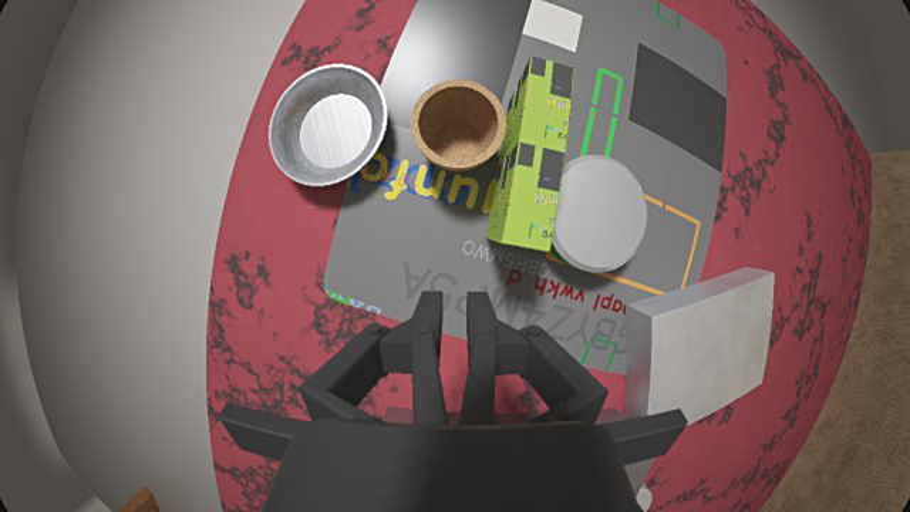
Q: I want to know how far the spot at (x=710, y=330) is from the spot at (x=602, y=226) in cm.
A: 14.3 cm
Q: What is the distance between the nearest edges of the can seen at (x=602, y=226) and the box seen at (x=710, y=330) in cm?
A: 4.5 cm
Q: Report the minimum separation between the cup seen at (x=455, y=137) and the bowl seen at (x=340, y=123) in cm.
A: 2.3 cm
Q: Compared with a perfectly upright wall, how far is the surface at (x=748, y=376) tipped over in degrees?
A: 90 deg
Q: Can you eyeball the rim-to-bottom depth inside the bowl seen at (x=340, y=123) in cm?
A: 2.3 cm
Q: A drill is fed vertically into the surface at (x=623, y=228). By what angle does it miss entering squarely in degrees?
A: 0 deg
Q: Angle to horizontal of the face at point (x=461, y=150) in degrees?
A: 1 deg
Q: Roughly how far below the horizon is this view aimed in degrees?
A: 84 deg
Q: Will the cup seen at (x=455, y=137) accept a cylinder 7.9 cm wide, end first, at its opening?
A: no
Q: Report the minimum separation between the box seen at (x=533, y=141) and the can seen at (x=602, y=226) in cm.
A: 0.6 cm
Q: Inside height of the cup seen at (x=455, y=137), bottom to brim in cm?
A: 4.6 cm
